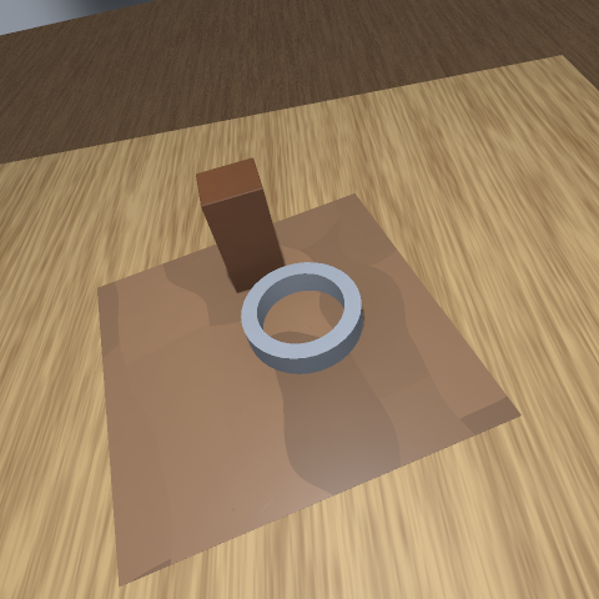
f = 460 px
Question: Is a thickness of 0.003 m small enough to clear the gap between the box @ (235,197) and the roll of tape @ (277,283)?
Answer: yes

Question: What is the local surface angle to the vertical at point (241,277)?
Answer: about 0 deg

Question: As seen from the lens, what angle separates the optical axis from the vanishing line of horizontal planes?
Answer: about 50 deg

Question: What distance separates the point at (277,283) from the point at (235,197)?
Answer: about 0.090 m

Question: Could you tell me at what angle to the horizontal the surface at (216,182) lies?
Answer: about 0 deg

